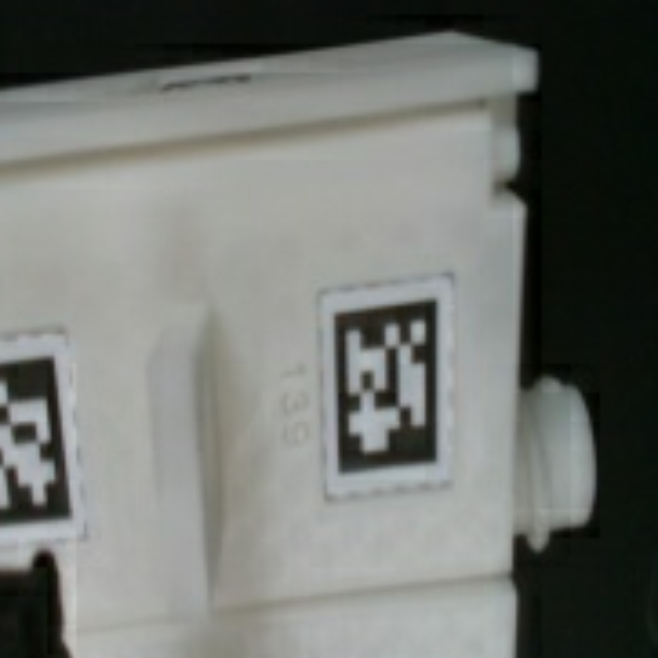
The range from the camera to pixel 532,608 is 19 cm.
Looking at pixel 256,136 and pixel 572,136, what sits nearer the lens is pixel 256,136.
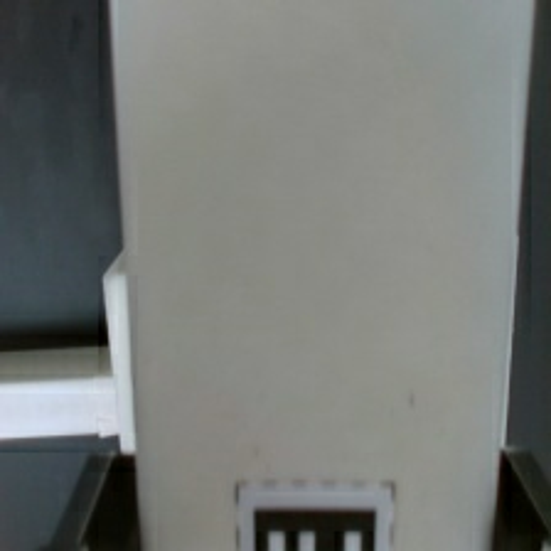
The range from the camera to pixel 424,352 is 7 cm.
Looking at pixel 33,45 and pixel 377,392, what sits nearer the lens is pixel 377,392.
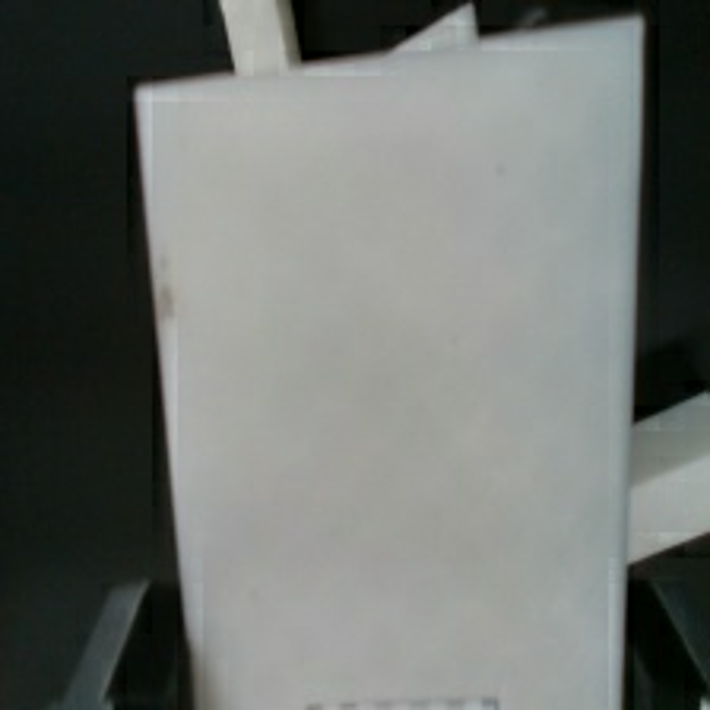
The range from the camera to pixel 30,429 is 24 cm.
